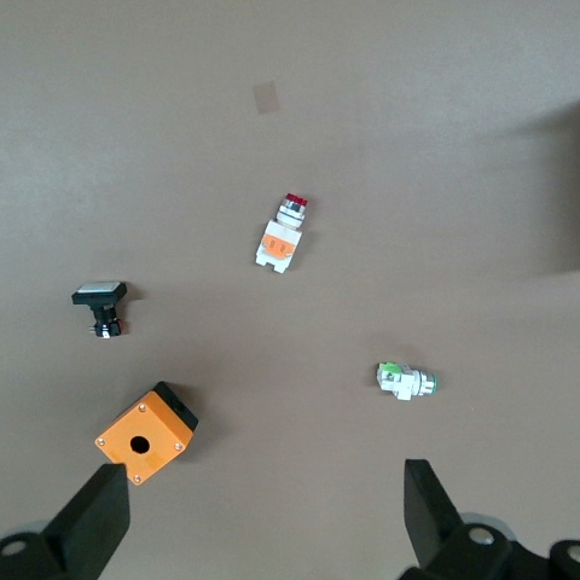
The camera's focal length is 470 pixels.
Q1. Fingertips: closer than 100 millimetres to the red button at (282, 236)?
A1. no

